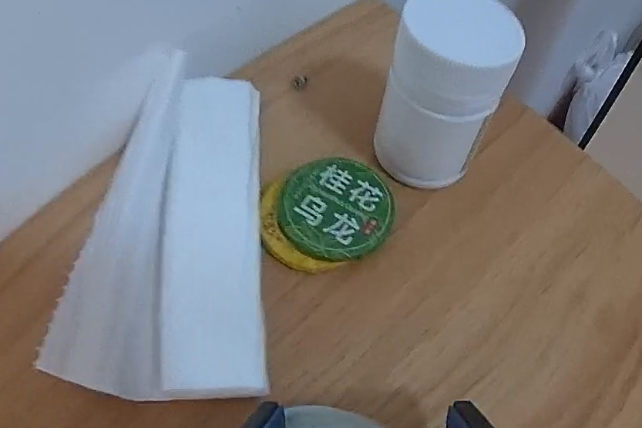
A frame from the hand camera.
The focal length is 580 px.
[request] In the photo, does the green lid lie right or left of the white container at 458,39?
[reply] Left.
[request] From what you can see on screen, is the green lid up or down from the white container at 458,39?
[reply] Down.
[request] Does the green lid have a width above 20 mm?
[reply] Yes.
